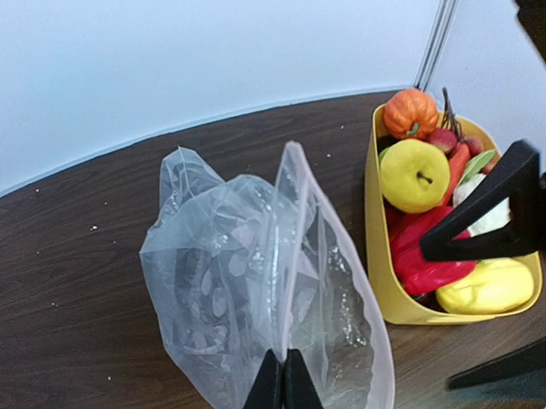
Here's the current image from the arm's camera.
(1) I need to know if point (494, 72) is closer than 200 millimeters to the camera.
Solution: No
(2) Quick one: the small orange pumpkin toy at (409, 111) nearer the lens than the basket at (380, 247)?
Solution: No
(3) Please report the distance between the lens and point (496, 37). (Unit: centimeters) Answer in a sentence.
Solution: The z-distance from the camera to point (496, 37) is 39.1 centimeters.
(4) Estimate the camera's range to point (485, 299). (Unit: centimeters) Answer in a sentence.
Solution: The camera sees point (485, 299) at a depth of 22.8 centimeters.
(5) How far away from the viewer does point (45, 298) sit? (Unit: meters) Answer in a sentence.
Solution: The distance between the lens and point (45, 298) is 0.328 meters.
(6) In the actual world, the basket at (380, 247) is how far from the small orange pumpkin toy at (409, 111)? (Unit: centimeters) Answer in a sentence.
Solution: The vector from the basket at (380, 247) to the small orange pumpkin toy at (409, 111) has a length of 19.3 centimeters.
